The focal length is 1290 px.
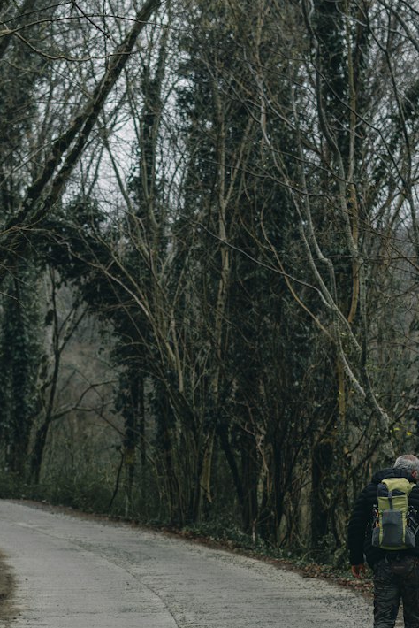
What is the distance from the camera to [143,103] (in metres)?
29.9

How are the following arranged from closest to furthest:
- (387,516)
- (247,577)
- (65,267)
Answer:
1. (387,516)
2. (247,577)
3. (65,267)

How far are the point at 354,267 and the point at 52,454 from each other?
2573 centimetres

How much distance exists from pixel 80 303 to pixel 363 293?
18.9 m

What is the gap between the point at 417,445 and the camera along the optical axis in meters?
23.5

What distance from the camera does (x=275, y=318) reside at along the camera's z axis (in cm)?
2571

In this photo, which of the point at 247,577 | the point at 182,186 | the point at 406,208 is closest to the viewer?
the point at 247,577

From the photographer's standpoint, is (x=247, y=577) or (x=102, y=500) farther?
(x=102, y=500)

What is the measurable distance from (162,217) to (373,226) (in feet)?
31.8

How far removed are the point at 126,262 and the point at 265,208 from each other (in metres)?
6.65

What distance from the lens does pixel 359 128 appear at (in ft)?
73.7

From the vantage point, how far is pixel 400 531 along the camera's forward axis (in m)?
10.7

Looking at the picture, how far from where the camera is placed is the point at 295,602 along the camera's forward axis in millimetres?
16186

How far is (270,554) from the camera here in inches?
952

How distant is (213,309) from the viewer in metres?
28.0

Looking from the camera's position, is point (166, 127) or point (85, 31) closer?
point (85, 31)

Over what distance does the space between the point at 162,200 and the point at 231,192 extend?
4.07 metres

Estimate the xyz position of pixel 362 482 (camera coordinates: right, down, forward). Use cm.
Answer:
(270, 296, 2264)

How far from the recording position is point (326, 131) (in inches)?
833

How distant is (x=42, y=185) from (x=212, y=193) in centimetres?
1102

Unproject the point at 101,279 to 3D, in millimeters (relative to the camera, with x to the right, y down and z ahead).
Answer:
(-2774, -866, 33268)

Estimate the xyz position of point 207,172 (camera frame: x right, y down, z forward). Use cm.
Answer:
(-5, -311, 2891)
